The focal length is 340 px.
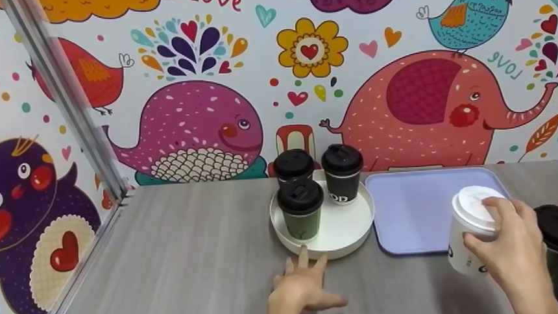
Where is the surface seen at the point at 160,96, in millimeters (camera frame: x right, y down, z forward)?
(-265, -136, 761)

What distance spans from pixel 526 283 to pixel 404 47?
0.456m

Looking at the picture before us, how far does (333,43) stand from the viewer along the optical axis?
65.8 cm

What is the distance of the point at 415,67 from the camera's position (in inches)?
26.72

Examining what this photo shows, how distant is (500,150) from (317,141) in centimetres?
44.9

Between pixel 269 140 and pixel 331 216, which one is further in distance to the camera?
pixel 269 140

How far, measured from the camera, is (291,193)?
0.637 meters

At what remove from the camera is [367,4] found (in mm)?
604

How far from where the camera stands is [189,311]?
63.6 centimetres

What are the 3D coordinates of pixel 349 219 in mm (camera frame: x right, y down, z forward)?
(150, 131, 726)

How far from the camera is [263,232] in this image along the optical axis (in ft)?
2.475

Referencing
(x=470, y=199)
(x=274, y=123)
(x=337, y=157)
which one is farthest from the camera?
(x=274, y=123)

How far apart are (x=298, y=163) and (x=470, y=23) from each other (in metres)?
0.434

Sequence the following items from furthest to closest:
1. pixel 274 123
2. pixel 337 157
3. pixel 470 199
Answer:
pixel 274 123 > pixel 337 157 > pixel 470 199

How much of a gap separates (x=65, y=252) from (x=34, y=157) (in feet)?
0.716

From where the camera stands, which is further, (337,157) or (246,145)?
(246,145)

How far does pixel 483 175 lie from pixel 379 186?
0.252m

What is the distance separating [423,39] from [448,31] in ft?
0.157

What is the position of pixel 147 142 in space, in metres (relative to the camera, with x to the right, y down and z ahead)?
(-0.322, -0.037, 0.847)

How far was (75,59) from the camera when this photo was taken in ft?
2.347

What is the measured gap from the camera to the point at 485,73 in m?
0.676

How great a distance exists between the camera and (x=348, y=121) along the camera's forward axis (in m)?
0.774
